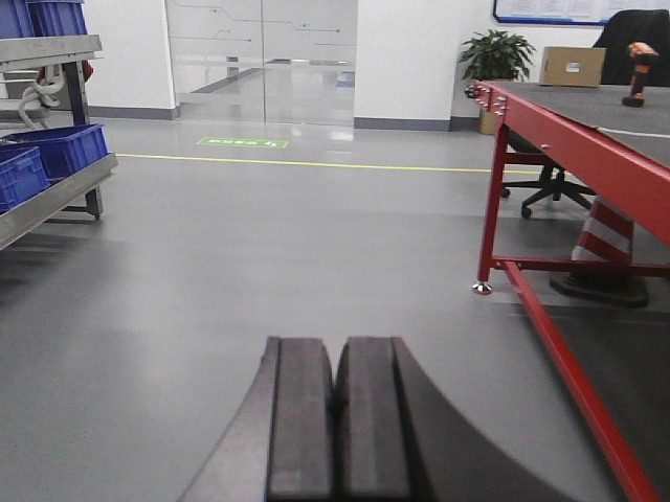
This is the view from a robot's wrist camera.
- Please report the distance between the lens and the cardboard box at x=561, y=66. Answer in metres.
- 2.070 m.
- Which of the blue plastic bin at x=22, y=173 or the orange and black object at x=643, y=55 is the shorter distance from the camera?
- The orange and black object.
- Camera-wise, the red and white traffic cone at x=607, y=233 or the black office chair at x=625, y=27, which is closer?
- The red and white traffic cone.
